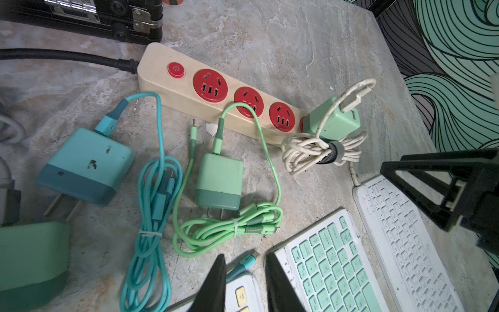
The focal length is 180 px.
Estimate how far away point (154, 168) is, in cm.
14.6
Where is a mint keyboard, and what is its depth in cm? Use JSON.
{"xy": [335, 284], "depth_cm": 20.8}
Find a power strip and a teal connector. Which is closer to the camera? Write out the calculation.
Power strip: pixel (196, 90), depth ≈ 17.6 cm
Teal connector: pixel (106, 126), depth ≈ 14.4 cm
Depths: 14.4 < 17.6
Closer to the camera: teal connector
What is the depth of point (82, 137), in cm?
13.0
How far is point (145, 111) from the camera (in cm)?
17.9
